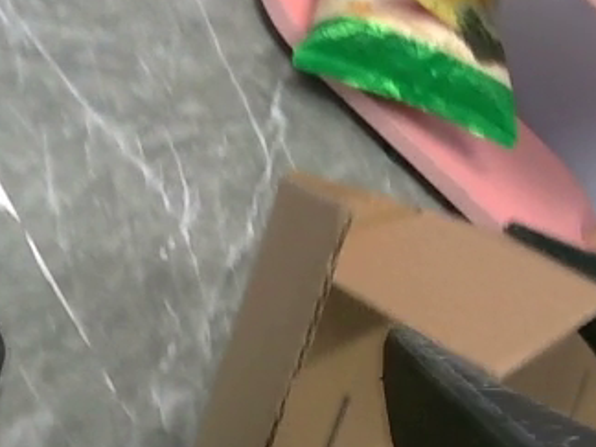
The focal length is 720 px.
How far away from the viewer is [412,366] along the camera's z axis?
13.0cm

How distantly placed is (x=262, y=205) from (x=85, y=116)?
12.3cm

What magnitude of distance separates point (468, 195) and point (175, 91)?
9.62 inches

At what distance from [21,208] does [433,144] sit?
0.339 metres

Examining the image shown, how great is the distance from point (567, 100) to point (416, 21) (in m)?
0.348

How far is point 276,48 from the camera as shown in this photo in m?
0.571

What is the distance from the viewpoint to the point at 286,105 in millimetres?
535

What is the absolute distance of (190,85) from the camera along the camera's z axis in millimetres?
479

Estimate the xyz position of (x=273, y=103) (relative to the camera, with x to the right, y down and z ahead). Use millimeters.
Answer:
(-19, -86, 527)

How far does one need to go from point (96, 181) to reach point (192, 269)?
0.071 m

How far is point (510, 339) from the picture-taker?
0.148 meters

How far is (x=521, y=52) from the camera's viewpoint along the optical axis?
0.822m

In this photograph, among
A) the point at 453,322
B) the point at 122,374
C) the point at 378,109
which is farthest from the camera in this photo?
the point at 378,109

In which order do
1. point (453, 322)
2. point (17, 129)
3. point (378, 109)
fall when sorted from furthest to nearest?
point (378, 109), point (17, 129), point (453, 322)

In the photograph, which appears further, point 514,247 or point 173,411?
point 173,411

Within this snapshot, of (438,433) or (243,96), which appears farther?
(243,96)

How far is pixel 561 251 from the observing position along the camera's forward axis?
9.65 inches

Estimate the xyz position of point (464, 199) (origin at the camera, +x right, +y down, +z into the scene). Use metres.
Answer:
(0.127, -0.018, 0.576)

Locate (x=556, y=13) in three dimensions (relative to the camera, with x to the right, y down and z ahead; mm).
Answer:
(267, -218, 792)

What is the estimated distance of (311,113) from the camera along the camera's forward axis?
0.552 meters

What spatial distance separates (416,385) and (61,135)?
0.307m

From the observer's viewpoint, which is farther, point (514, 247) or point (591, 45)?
point (591, 45)

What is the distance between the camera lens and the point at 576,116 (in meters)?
0.806
